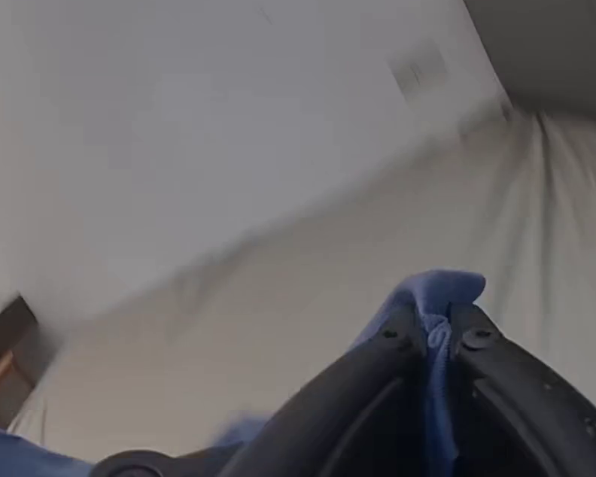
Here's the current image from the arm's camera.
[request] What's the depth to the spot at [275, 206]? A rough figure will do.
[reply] Approximately 152 cm
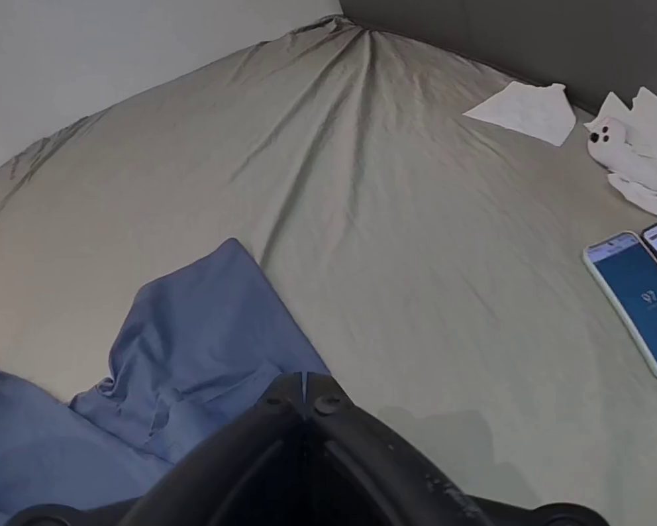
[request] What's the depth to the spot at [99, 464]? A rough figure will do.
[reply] Approximately 28 cm
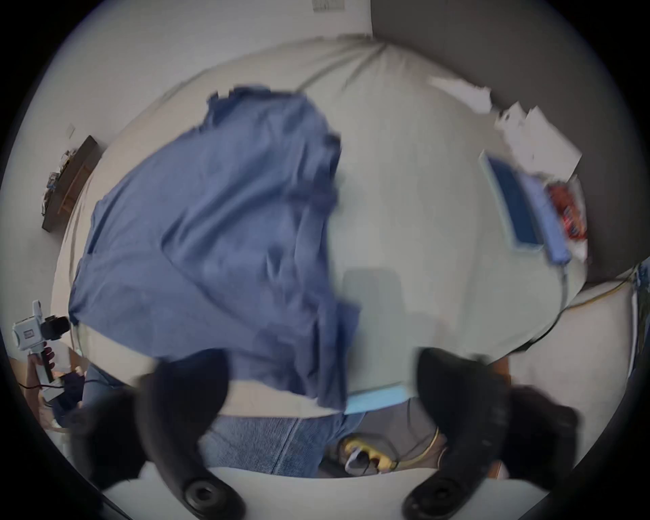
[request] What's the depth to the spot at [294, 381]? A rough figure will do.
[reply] Approximately 14 cm
